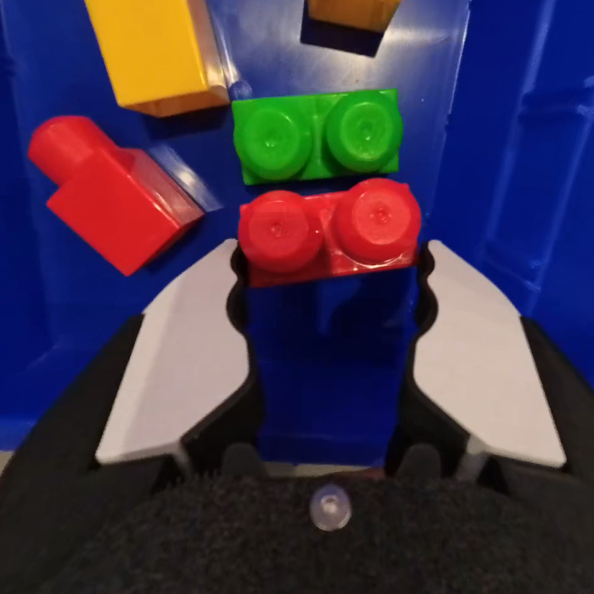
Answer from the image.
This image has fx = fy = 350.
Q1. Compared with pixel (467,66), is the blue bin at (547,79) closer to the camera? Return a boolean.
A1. true

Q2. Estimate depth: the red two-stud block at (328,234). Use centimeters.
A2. 11.6 centimeters

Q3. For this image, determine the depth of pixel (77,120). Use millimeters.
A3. 133 millimeters

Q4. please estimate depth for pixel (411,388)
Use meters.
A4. 0.070 meters

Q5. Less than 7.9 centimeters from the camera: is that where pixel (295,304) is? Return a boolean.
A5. false

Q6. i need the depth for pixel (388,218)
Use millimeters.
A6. 102 millimeters

